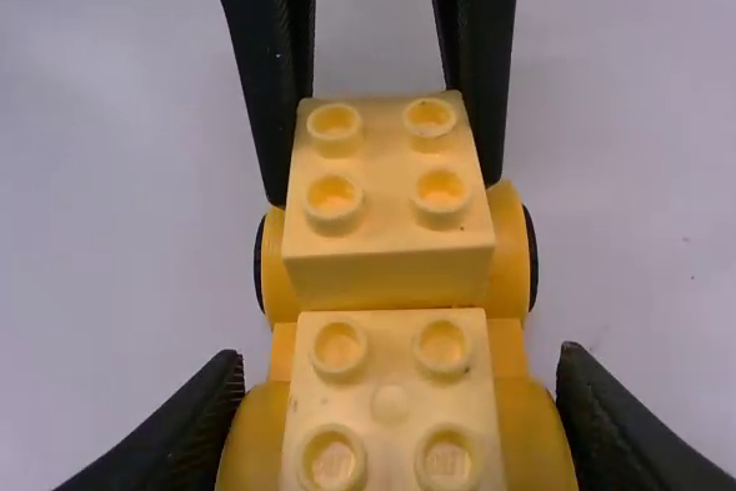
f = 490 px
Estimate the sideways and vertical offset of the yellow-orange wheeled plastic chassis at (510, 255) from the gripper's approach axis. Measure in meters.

The gripper should go 0.022 m to the right and 0.020 m up.

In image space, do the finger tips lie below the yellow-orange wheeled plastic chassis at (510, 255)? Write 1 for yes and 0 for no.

1.

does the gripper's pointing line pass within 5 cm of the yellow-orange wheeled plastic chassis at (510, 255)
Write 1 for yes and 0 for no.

1

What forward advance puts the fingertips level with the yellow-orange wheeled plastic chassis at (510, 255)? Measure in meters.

0.012 m ahead.

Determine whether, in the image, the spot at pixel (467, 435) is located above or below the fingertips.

The spot at pixel (467, 435) appears below the fingertips in the image.

